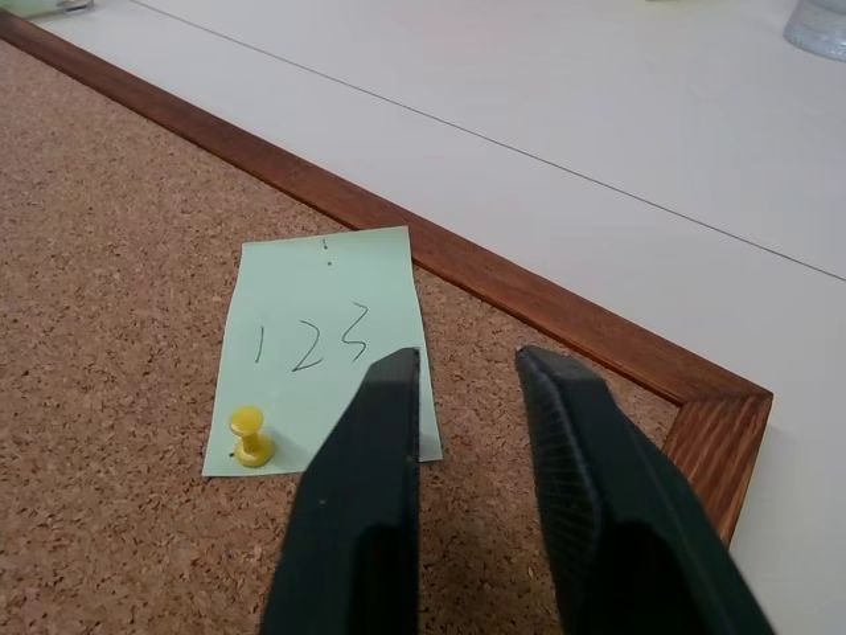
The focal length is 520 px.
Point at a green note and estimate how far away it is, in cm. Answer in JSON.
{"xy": [324, 347], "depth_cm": 12.9}
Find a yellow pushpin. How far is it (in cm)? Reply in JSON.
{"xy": [249, 434], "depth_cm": 10.1}
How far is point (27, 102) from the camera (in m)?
0.208
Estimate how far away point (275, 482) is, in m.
0.106
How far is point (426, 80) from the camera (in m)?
0.277
